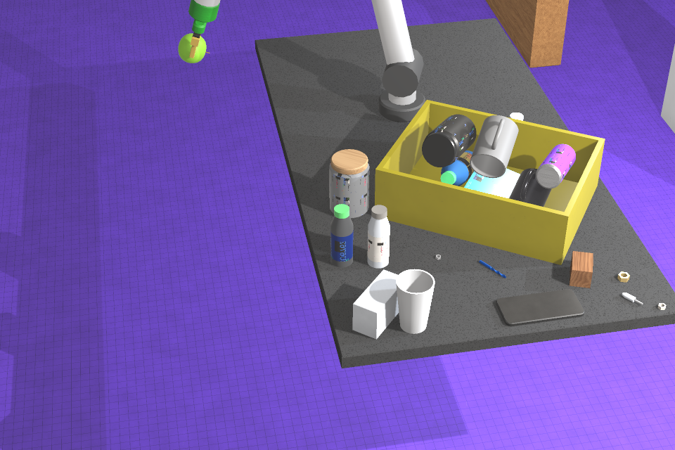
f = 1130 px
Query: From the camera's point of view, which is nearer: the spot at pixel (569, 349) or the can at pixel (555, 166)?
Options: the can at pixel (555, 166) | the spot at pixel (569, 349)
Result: the can at pixel (555, 166)
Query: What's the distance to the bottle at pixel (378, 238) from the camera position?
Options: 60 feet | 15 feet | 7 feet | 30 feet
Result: 7 feet
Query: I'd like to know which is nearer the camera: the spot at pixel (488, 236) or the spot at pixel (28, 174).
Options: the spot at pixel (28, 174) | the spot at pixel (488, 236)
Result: the spot at pixel (488, 236)
